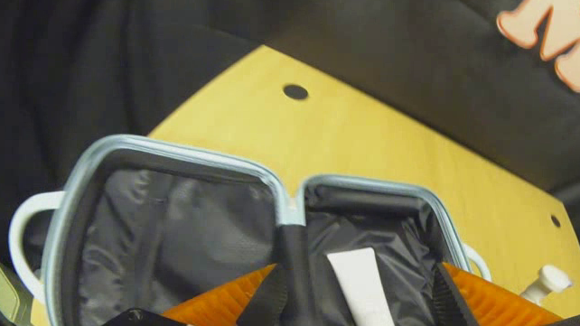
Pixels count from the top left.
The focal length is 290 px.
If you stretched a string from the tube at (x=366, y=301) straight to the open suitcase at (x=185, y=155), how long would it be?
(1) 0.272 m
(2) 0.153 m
(1)

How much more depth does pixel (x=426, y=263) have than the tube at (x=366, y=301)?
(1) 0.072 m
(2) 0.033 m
(1)

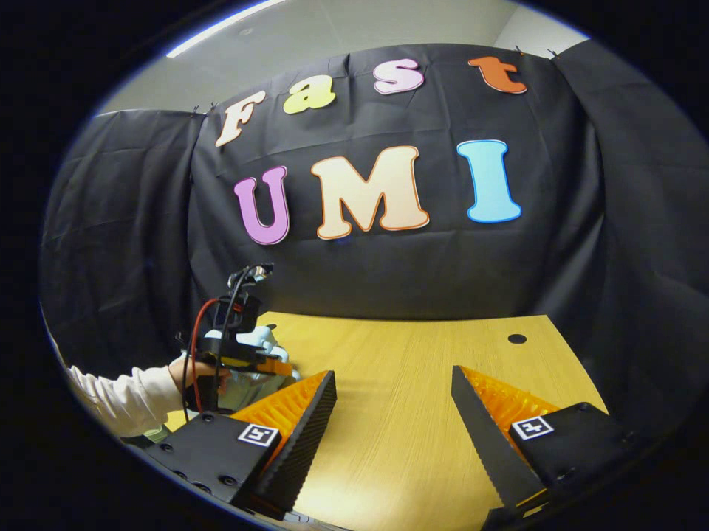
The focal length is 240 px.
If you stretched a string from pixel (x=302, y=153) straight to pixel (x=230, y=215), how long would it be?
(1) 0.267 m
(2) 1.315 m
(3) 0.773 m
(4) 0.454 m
(4)

